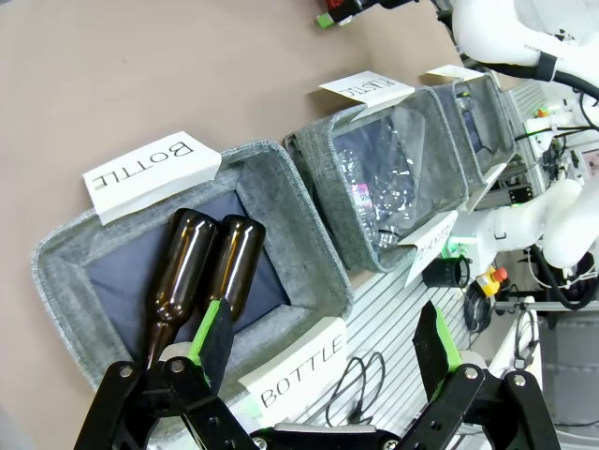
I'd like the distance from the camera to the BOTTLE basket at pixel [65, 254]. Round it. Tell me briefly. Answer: Roughly 28 centimeters from the viewpoint.
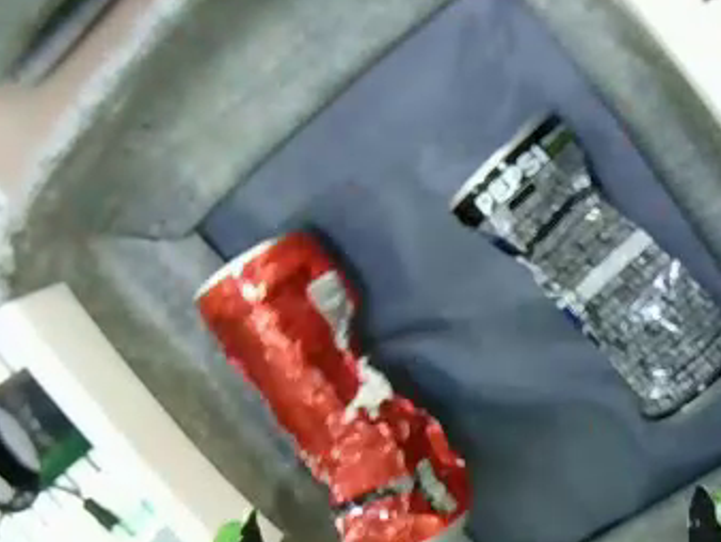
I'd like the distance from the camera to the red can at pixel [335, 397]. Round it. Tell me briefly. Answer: Roughly 27 centimeters from the viewpoint.
